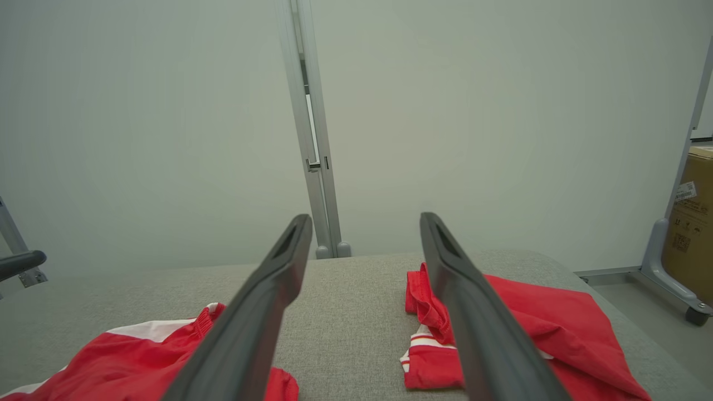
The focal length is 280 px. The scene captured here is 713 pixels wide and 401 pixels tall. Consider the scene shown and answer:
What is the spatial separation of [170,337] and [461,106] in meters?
0.670

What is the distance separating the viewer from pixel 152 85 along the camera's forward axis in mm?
618

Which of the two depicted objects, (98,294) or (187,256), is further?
(187,256)

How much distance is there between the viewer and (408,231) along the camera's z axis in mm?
748

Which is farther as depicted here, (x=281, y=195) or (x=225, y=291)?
(x=281, y=195)

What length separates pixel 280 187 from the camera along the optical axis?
2.313 ft

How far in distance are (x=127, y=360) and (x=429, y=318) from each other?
1.002ft

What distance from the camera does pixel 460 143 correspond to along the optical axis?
65.9cm

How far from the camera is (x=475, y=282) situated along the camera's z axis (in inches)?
3.02

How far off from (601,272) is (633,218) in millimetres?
189

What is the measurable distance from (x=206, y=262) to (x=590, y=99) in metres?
1.058

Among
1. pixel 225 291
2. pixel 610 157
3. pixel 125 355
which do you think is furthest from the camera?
pixel 610 157

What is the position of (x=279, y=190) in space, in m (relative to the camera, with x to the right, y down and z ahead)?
(-0.198, -0.022, 0.707)

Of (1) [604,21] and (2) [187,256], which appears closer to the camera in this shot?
(1) [604,21]

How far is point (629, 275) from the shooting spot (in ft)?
2.704

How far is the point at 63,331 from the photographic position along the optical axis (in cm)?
33.9

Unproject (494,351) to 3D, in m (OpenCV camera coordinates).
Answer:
(0.031, 0.035, 0.061)

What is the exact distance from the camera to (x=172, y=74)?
0.613 meters

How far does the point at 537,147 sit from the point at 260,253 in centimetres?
76.9

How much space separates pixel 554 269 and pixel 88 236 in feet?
3.611

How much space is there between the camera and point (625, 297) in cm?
78.2

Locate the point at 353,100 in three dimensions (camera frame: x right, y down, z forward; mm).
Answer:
(-5, -227, 630)

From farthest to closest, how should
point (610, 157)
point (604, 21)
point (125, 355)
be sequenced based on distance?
point (610, 157) → point (604, 21) → point (125, 355)
